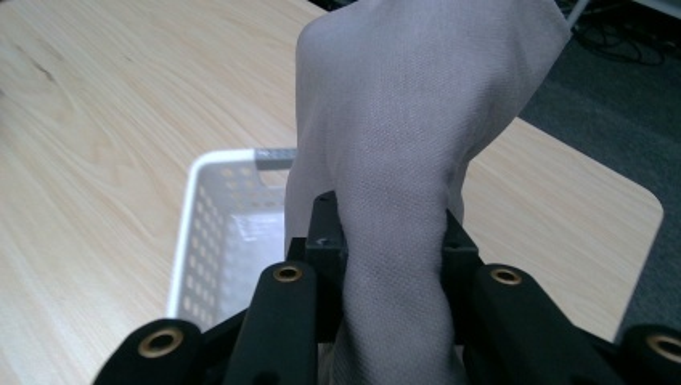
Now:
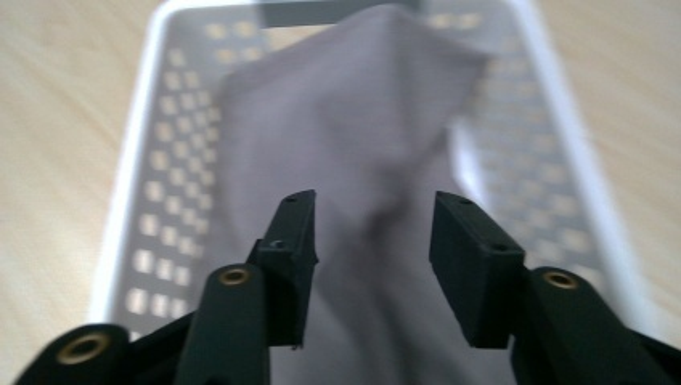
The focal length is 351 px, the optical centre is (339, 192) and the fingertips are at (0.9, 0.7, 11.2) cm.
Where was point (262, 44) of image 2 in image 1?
[256, 180]
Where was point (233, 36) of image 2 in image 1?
[237, 175]
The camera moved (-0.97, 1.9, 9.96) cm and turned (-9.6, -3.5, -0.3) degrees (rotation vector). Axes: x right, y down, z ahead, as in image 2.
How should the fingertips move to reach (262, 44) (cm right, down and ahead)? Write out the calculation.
In image 1: (256, 180)
Lens distortion: small
Corrected for the turn = (256, 180) rotated by (9.6, 3.5, 0.3) degrees = (277, 120)
Disparity in y = 120 - 44 = 76 px
Pixels from centre = 120 - 192 = -72 px
Depth = (focal length · move down - pixels from centre · move ahead) / disparity = (351 · 1.9 - (-72) · 9.96) / 76 = (666.9 - (-717.12)) / 76 = 1384.02 / 76 = 18.2 cm
Right of the camera = (x - centre x) · depth / focal length = (262 - 339) · 18.2 / 351 = -4.0 cm
Down from the camera = (y - centre y) · depth / focal length = (44 - 192) · 18.2 / 351 = -7.7 cm
Offset = (right, down, depth) - fingertips = (-4.0, -7.7, 18.2) - (0.9, 0.7, 11.2) = (-4.9, -8.4, 7.0) cm
Between the fingers? no
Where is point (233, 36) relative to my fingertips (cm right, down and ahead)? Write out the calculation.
In image 1: (237, 175)
Lens distortion: small
Corrected for the turn = (237, 175) rotated by (9.6, 3.5, 0.3) degrees = (258, 115)
Disparity in y = 115 - 36 = 79 px
Pixels from centre = 115 - 192 = -77 px
Depth = (focal length · move down - pixels from centre · move ahead) / disparity = (351 · 1.9 - (-77) · 9.96) / 79 = (666.9 - (-766.92)) / 79 = 1433.82 / 79 = 18.1 cm
Right of the camera = (x - centre x) · depth / focal length = (233 - 339) · 18.1 / 351 = -5.5 cm
Down from the camera = (y - centre y) · depth / focal length = (36 - 192) · 18.1 / 351 = -8.0 cm
Offset = (right, down, depth) - fingertips = (-5.5, -8.0, 18.1) - (0.9, 0.7, 11.2) = (-6.4, -8.7, 6.9) cm
Between the fingers? no
